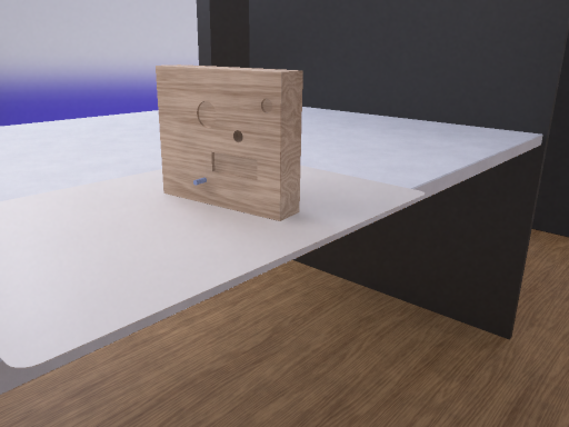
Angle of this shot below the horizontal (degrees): 19
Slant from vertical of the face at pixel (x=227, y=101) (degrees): 0
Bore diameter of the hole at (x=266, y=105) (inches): 0.7
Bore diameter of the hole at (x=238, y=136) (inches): 0.6
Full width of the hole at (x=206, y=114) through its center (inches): 1.3
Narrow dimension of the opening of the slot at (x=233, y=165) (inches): 1.0
